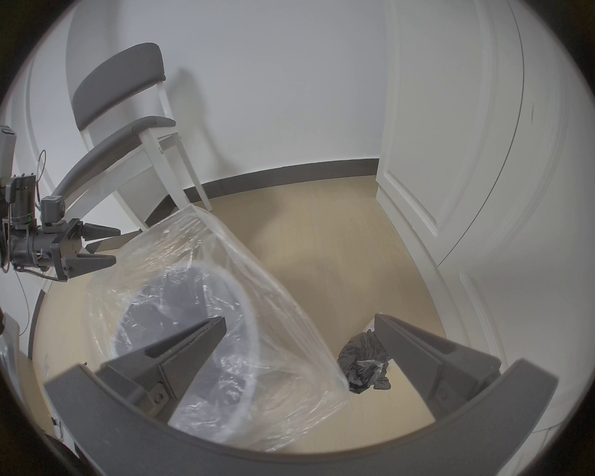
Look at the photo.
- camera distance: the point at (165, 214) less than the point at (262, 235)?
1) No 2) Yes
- 1
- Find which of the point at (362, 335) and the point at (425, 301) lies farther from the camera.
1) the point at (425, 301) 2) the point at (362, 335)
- 1
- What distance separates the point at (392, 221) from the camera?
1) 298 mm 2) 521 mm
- 2
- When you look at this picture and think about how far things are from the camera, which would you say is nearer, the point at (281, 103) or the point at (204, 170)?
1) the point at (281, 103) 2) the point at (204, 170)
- 1
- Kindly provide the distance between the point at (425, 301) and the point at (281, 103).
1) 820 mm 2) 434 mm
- 1
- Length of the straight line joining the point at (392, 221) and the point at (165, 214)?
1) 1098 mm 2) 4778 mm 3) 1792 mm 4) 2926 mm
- 1
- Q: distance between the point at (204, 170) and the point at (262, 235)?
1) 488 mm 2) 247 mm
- 1
